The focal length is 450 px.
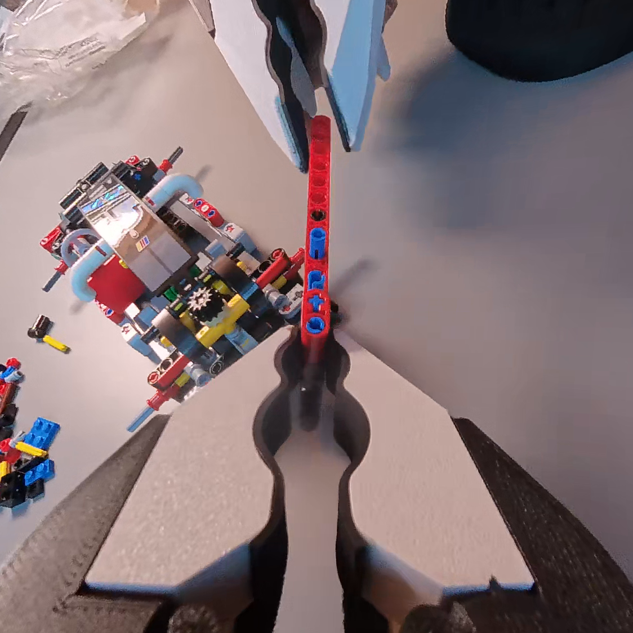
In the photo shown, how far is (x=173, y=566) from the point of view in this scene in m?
0.062

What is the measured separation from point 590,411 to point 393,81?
0.780 feet

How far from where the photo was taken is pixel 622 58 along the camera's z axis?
0.802ft

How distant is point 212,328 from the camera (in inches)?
7.03

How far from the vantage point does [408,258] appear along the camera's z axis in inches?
8.84

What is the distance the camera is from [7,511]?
0.749 feet

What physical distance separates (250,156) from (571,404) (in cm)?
25.2

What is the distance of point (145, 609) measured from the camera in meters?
0.056

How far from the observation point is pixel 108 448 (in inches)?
8.97

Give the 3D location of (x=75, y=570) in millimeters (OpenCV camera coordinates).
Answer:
(-35, 37, 61)

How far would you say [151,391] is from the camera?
239 mm

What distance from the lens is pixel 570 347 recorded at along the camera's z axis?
17.2 centimetres

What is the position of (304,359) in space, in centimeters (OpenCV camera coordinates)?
(-0.4, 1.4, 13.1)

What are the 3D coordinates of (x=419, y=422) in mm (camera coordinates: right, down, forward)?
(21, 23, 93)

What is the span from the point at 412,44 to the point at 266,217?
0.501 feet
